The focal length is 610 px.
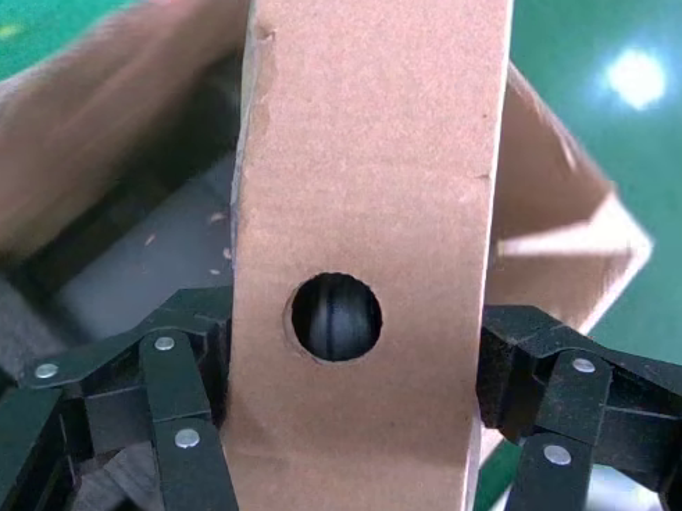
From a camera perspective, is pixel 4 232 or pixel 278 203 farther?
pixel 4 232

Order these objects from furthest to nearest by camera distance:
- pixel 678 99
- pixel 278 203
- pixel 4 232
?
pixel 678 99 → pixel 4 232 → pixel 278 203

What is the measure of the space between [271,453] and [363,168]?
0.201ft

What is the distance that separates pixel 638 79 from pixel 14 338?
633 millimetres

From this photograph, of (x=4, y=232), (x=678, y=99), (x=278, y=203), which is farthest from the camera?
(x=678, y=99)

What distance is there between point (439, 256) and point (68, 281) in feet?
1.47

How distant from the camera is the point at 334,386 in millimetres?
124

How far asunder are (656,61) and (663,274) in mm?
222

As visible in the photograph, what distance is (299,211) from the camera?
0.12m

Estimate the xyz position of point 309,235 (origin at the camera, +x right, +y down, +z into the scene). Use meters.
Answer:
(-0.007, -0.004, 0.123)

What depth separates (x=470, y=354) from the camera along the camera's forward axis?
12.5 centimetres

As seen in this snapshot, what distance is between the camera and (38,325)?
41.1 centimetres

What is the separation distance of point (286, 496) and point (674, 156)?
2.171 feet

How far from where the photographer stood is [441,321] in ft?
0.41

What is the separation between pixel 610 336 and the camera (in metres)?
0.63

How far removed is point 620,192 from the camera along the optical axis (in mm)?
642

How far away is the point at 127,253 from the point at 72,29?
19.3 centimetres

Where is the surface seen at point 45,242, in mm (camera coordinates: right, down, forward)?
(-247, -11, 487)

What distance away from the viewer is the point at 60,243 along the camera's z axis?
0.49 metres

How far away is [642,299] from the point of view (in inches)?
25.24

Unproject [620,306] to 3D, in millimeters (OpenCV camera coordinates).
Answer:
(282, 51, 634)

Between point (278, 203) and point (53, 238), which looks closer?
point (278, 203)
